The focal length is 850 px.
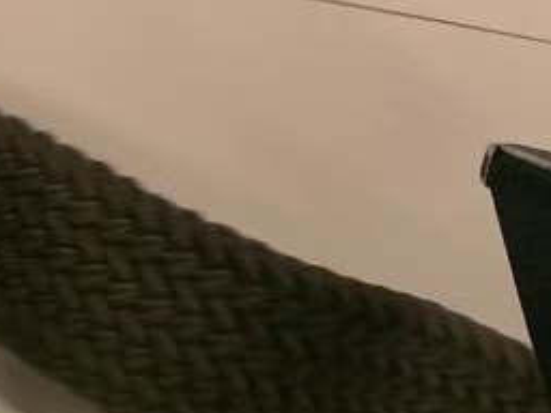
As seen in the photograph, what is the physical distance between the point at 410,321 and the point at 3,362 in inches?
2.26

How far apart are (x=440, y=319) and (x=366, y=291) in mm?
11

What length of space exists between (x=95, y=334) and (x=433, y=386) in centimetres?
4.6

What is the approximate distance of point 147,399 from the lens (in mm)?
113

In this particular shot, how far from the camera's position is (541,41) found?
0.543 feet

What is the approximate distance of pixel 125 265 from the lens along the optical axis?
0.376ft

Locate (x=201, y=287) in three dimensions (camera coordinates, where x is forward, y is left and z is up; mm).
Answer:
(115, 10, -11)

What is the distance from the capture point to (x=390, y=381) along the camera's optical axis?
119mm

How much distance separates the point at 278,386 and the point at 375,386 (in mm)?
13

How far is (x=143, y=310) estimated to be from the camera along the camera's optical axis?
0.373 feet

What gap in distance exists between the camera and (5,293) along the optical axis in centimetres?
11.5

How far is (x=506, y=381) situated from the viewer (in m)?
0.119

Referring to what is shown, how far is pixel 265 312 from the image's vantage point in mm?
116

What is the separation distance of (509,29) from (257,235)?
7.0 cm

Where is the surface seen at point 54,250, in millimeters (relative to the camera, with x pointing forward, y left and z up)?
(115, 30, -6)

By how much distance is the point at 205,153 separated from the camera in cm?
13.8

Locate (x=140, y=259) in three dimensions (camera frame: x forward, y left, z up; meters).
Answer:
(0.115, 0.019, -0.007)
